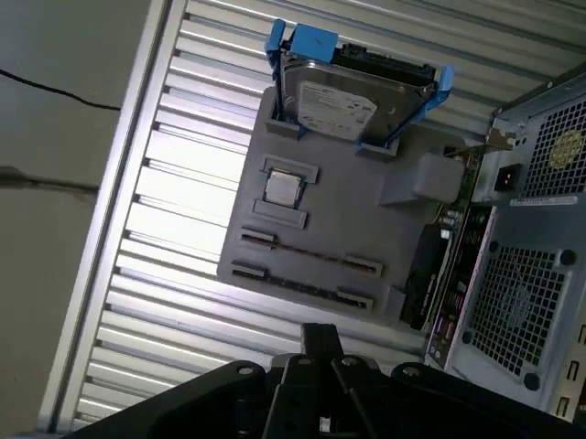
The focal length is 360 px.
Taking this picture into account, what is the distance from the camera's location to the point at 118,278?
1.238ft

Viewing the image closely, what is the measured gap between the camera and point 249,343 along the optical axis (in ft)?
1.25

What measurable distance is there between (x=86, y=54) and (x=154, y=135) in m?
1.04

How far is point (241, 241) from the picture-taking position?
0.35 meters

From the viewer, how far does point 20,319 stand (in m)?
1.18

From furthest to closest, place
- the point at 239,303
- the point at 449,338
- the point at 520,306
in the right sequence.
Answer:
the point at 239,303
the point at 449,338
the point at 520,306

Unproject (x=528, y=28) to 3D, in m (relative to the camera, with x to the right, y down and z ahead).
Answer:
(0.248, -0.206, 0.377)

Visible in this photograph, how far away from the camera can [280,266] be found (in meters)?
0.37

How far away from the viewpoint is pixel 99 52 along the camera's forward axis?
1153mm

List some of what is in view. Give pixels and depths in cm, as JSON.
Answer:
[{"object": "ram", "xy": [302, 284], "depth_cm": 36.9}, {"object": "small square chip", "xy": [283, 188], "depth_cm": 36.2}, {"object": "grey holder", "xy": [340, 200], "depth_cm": 37.0}]

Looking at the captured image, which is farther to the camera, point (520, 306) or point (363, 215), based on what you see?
point (363, 215)

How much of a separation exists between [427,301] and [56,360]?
0.37 metres

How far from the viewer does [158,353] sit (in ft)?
1.25

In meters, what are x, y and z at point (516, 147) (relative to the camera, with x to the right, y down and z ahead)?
(0.213, -0.073, 0.342)

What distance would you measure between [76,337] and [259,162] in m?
0.27

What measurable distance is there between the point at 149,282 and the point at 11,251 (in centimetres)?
111.4

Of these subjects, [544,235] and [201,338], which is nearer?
[544,235]

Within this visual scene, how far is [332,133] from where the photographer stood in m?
0.35
